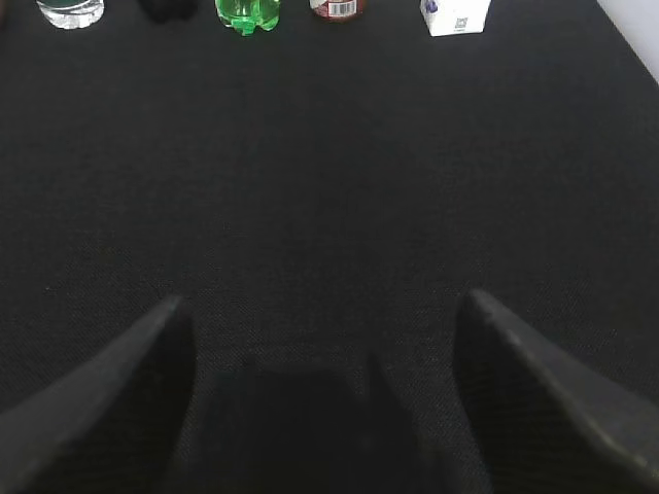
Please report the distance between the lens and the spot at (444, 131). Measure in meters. Roughly 0.36 m.
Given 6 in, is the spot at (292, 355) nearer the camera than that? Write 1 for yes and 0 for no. 0
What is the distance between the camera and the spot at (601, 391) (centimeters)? Roughly 8 cm.
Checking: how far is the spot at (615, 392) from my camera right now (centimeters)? Roughly 8 cm.
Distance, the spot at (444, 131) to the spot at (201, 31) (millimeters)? Roughly 230 mm.
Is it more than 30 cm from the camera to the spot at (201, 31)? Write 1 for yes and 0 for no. 1
